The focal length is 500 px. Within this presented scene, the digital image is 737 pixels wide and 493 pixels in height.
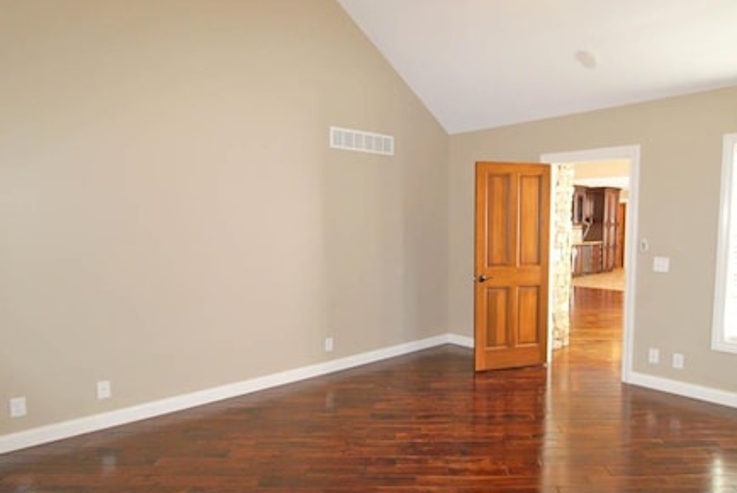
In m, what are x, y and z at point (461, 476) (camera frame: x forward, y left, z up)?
(2.88, -0.56, -1.38)

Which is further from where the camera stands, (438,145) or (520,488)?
(438,145)

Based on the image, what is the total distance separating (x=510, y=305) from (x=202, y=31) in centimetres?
374

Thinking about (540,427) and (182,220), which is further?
(182,220)

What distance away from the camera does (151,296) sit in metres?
4.10

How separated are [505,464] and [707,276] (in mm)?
2569

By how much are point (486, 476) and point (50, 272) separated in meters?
3.18

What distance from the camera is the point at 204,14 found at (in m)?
4.30

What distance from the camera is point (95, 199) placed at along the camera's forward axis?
3842 millimetres

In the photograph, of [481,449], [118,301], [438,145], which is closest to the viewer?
[481,449]

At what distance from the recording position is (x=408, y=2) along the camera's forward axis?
453cm

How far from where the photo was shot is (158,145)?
162 inches

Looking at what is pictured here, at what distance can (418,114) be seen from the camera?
19.6 feet

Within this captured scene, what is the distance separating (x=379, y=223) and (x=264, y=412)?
93.7 inches

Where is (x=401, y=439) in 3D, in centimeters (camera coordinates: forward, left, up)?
(348, -25, -137)

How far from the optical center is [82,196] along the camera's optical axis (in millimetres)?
3787

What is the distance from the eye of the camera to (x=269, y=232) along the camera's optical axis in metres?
4.73

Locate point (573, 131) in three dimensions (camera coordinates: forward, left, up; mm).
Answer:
(5083, -2126, 1174)

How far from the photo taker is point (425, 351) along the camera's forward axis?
6.00 m

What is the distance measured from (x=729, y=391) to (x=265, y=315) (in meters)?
4.12

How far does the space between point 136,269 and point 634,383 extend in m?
4.47

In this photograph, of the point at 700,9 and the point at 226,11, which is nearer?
the point at 700,9

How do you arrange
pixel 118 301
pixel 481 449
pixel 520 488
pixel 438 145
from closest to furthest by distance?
pixel 520 488, pixel 481 449, pixel 118 301, pixel 438 145
